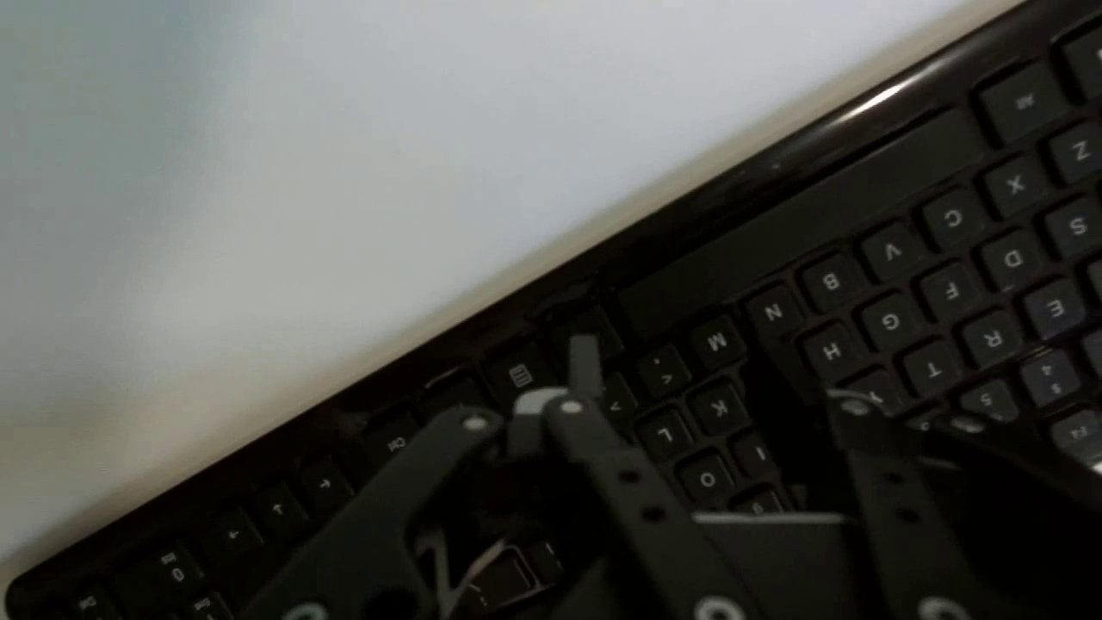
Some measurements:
[request] Tell me: right or left, which way does the keyboard at pixel (874, 268) have to move to be centred across the width of the photo?
[reply] left
[request] The space bar wider than 3 centimeters?
[reply] No.
[request] As the frame is displayed, does the space bar sit down or up from the keyboard at pixel (874, 268)?
[reply] up
[request] Horizontal centring check: should the space bar move left or right, with the camera held still?
[reply] left
